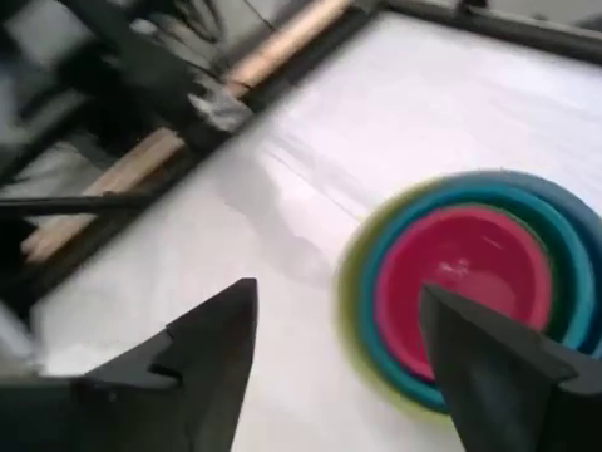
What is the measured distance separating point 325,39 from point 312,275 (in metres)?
0.479

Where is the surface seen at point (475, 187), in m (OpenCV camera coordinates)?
(0.144, -0.031, 0.333)

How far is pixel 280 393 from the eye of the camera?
1.287 feet

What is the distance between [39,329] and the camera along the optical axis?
59.5 cm

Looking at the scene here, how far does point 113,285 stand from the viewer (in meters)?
0.586

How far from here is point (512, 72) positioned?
1.682ft

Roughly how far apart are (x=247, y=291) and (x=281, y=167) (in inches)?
19.61

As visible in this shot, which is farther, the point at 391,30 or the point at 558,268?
the point at 391,30

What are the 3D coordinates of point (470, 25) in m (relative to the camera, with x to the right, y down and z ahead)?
(0.243, -0.286, 0.579)

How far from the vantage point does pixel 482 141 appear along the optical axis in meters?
0.467

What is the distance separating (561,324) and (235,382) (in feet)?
0.808

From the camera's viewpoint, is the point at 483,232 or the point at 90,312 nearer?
the point at 483,232

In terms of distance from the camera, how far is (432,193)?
1.151 feet

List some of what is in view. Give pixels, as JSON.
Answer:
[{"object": "magenta bowl", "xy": [464, 289]}]

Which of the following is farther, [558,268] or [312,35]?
[312,35]

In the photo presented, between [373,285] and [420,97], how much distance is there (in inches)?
13.04

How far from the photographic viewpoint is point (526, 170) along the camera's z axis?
422 mm

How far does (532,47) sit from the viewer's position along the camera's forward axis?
20.44 inches
